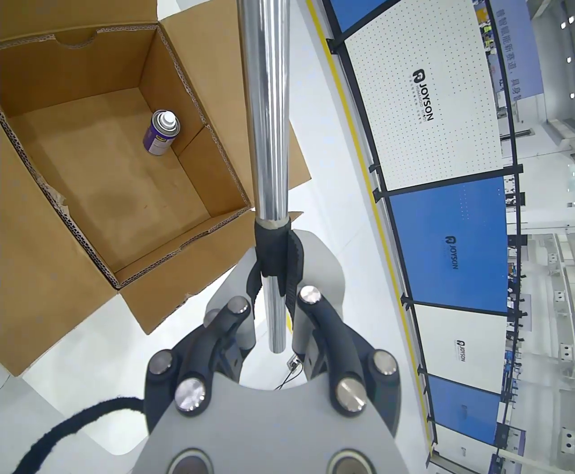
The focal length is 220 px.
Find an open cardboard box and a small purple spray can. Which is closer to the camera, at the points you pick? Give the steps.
Open cardboard box: at (53, 251), depth ≈ 21.9 cm
Small purple spray can: at (161, 131), depth ≈ 34.6 cm
Compare the depths: 21.9 < 34.6
Closer: open cardboard box
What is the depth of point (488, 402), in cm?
250.5
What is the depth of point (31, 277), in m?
0.197
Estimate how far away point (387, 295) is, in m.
2.440
